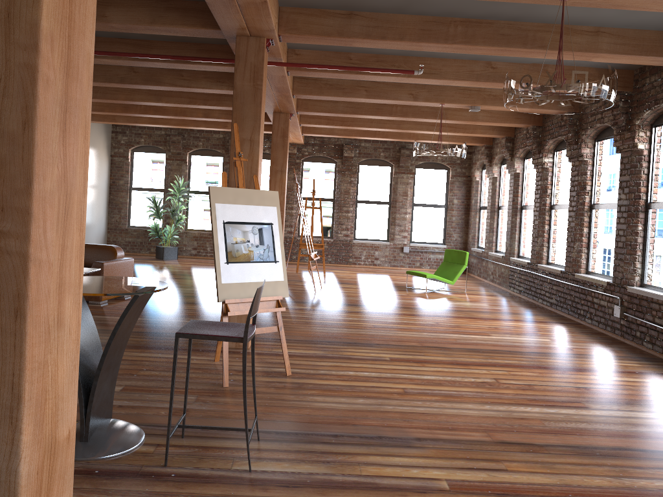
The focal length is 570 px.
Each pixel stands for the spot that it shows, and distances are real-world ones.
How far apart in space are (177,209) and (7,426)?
13.1 m

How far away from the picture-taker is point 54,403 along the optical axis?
1.42 metres

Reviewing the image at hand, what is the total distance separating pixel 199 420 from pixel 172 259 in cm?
1078

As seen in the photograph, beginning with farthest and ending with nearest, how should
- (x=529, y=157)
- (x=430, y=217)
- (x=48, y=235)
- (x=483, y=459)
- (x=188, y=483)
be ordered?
(x=430, y=217), (x=529, y=157), (x=483, y=459), (x=188, y=483), (x=48, y=235)

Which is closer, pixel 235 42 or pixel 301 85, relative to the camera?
pixel 235 42

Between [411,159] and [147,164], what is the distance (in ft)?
22.5

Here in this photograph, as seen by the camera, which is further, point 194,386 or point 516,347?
point 516,347

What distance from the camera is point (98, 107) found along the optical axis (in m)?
11.4

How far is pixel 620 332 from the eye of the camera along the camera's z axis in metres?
7.23

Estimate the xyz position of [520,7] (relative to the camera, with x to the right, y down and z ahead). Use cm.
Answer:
(175, -198, 529)

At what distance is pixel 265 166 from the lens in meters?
15.0

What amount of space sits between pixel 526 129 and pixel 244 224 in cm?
773

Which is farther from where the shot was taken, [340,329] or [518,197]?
[518,197]

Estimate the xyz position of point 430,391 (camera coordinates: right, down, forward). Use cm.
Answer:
(80, 137, 464)

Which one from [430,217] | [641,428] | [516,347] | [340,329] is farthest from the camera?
[430,217]

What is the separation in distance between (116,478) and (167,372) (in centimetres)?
188

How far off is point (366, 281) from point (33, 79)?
10760 mm

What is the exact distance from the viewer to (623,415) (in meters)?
4.33

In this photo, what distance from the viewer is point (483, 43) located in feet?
18.6

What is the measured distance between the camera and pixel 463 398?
4518mm

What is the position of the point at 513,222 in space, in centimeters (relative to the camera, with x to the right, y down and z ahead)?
(368, 2, 1157)

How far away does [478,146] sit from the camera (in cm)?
1427

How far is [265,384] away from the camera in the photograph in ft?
15.1
